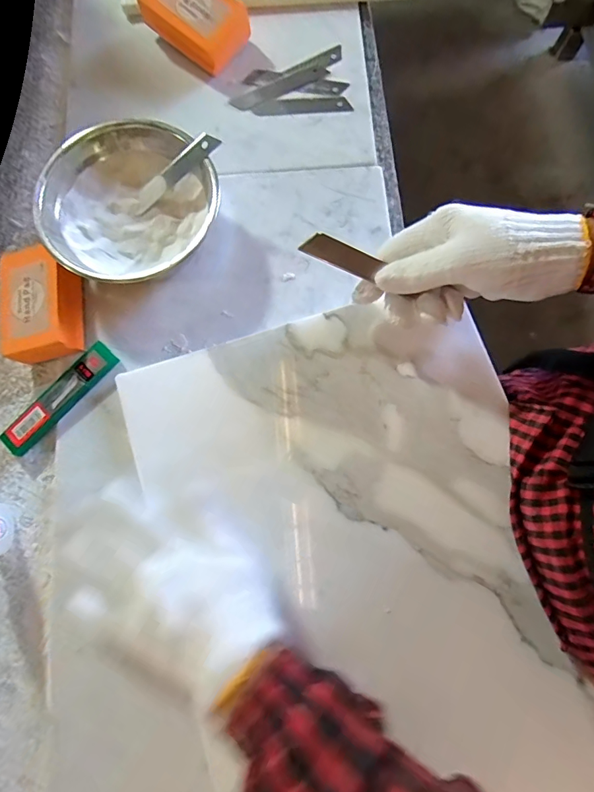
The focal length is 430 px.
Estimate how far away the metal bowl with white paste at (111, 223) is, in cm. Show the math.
Edge pixels: (33, 199), (220, 199)
Real size ~ 16.6 cm
Apparent size = 220 - 33 = 187 px
Depth = focal length * real size / apparent size = 430 * 16.6 / 187 = 38.2 cm
